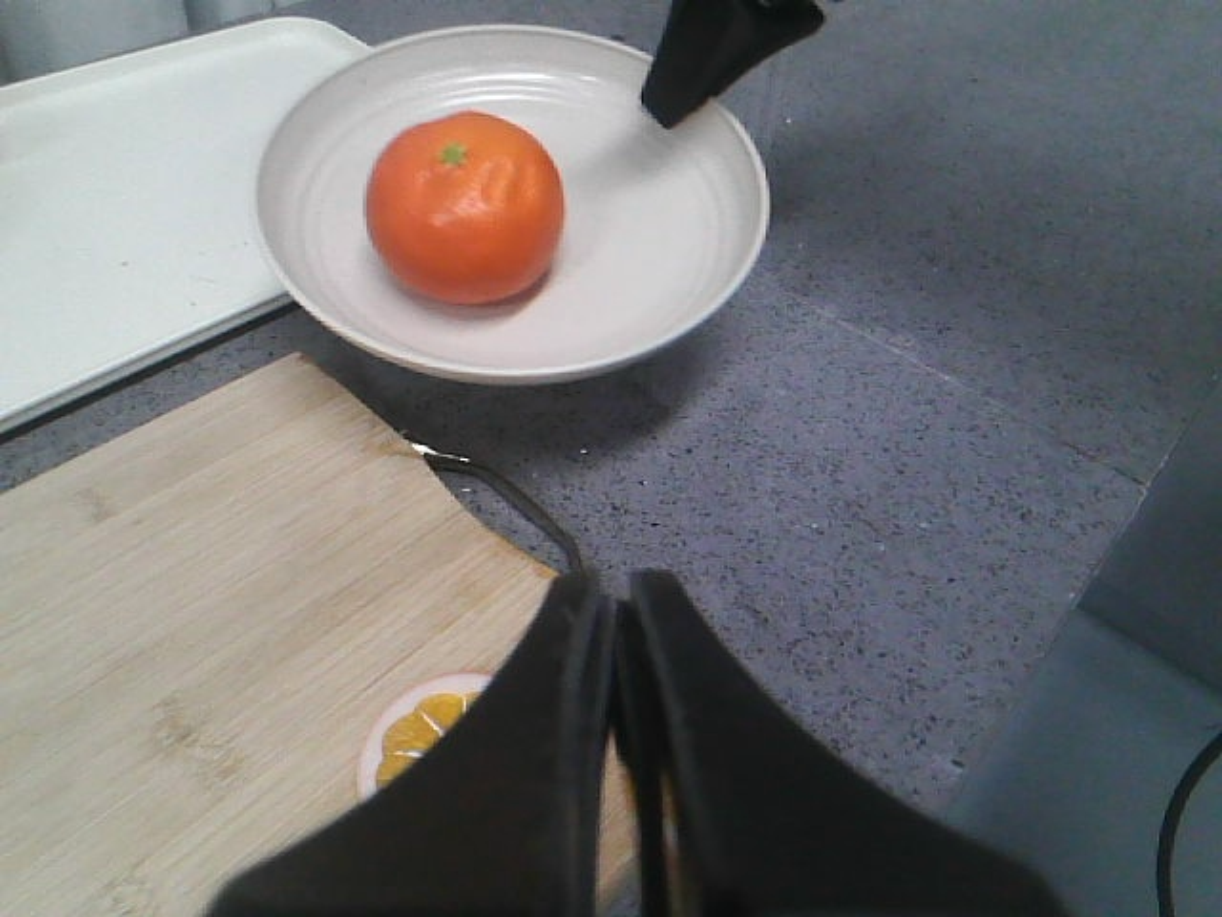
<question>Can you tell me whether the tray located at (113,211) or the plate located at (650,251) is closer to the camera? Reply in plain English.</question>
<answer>In the depth comparison of the tray located at (113,211) and the plate located at (650,251), the closer one is the plate.</answer>
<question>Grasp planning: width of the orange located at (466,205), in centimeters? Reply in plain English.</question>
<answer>A gripper closing on the orange located at (466,205) needs an opening of about 7.2 cm.</answer>
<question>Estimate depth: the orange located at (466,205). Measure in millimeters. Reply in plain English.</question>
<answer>The z-distance from the camera to the orange located at (466,205) is 329 mm.</answer>
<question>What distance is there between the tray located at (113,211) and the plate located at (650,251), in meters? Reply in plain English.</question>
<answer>The direct distance between the tray located at (113,211) and the plate located at (650,251) works out to 0.282 m.</answer>
